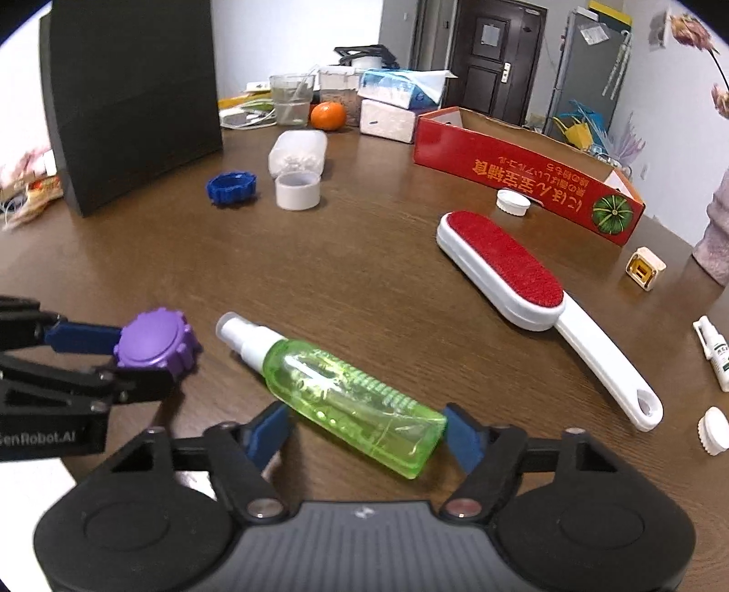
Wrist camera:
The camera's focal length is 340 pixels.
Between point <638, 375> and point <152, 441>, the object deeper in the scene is point <638, 375>.
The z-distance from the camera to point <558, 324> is 0.211 m.
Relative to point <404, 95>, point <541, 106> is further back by 2.844 m.
